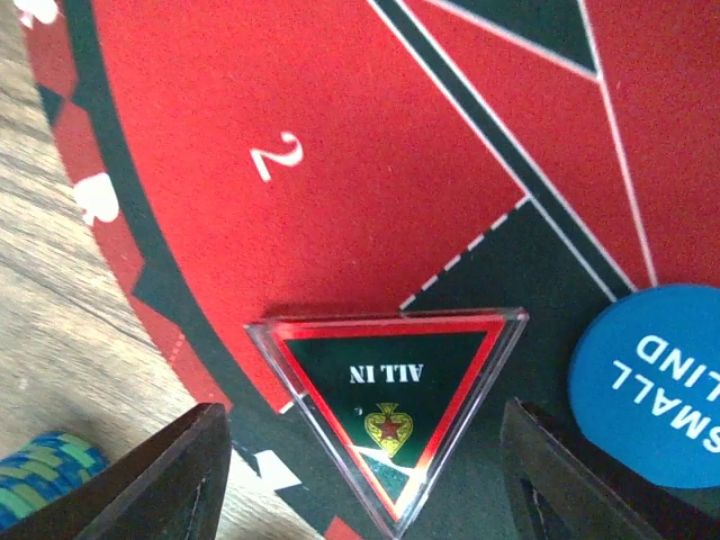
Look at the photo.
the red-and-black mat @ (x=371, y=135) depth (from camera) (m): 0.112
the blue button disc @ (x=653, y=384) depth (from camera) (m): 0.101
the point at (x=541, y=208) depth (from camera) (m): 0.106
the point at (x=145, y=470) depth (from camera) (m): 0.063
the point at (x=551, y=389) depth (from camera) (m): 0.110
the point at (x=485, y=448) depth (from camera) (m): 0.114
